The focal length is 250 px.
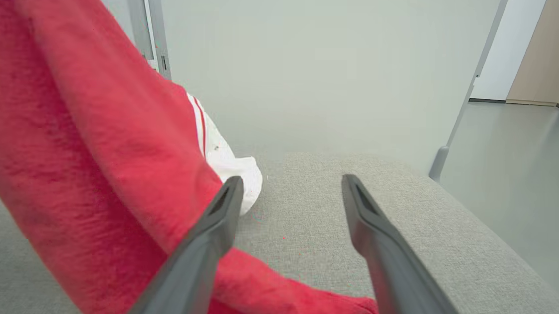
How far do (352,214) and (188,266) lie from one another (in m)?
0.06

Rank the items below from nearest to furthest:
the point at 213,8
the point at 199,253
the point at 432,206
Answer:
the point at 199,253 < the point at 432,206 < the point at 213,8

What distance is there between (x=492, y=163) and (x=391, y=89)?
100.1cm

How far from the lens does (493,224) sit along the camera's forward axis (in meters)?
0.91

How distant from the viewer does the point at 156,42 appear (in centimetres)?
66.5

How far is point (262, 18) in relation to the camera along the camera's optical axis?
2.177ft

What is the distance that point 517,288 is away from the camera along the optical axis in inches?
9.49

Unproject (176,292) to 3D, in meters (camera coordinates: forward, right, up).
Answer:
(0.060, -0.025, -0.034)

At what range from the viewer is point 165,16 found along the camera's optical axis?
0.64 metres

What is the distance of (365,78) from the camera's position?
76.2cm

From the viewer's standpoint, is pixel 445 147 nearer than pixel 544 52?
Yes

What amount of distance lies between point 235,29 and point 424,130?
70.9 centimetres

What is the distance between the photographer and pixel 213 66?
70.4 cm

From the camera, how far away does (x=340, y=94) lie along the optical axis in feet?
2.55

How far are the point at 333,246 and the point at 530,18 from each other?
358.2cm

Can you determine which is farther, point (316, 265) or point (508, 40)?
point (508, 40)

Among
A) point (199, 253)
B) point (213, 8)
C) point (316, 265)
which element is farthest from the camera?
point (213, 8)

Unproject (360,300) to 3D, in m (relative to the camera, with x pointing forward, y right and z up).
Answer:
(0.211, 0.072, -0.127)

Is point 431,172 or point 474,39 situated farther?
point 431,172

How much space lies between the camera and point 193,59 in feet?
2.27

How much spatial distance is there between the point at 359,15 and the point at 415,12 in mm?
165

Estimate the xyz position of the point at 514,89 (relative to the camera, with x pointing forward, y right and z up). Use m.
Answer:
(2.629, 2.618, 0.754)

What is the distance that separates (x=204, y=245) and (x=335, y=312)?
173 millimetres
